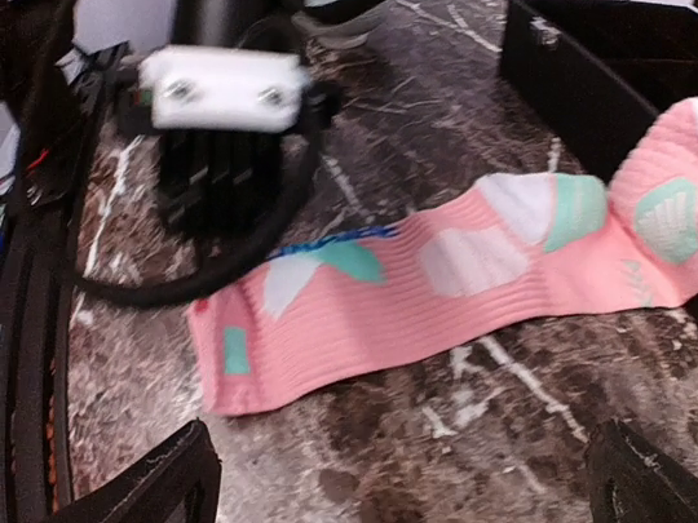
To come in line with the gripper, the black box at (x=599, y=65) has to travel across the image to the left.
As seen in the photo, from the gripper the pink sock is off to the right.
The vertical direction in the picture that takes the pink sock to the black box at (x=599, y=65) is up.
